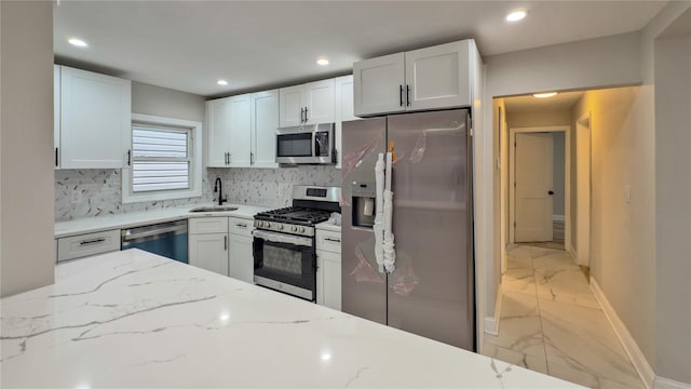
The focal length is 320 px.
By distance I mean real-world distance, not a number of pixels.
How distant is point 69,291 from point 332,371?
1.00 m

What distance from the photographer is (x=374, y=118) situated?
2.49 m

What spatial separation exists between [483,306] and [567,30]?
208cm

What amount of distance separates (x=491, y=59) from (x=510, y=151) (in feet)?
10.5

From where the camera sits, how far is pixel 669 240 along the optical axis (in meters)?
1.99

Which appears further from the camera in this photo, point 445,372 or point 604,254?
point 604,254

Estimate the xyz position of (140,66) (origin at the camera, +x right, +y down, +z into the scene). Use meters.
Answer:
(-1.92, -1.20, 3.00)

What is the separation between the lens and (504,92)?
2.66 m

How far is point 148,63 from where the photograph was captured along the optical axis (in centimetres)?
291

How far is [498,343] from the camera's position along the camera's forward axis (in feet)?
8.70

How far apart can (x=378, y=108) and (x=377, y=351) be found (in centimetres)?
207

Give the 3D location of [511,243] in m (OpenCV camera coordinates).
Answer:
(3.16, 0.94, 6.09)

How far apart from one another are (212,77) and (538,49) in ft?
10.00

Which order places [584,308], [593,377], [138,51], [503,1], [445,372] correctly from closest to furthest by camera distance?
[445,372]
[503,1]
[593,377]
[138,51]
[584,308]

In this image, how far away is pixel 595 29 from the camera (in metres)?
2.20

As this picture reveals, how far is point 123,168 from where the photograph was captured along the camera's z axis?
3.19m

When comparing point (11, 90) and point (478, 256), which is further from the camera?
point (478, 256)

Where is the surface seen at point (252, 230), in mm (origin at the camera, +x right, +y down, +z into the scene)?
(-988, 383, 3377)

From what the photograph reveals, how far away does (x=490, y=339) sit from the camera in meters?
2.71

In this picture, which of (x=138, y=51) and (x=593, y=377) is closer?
(x=593, y=377)

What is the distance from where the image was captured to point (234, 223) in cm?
354

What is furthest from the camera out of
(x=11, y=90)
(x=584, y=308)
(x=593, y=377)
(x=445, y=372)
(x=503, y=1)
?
(x=584, y=308)

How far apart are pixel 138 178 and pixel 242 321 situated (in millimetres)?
3405
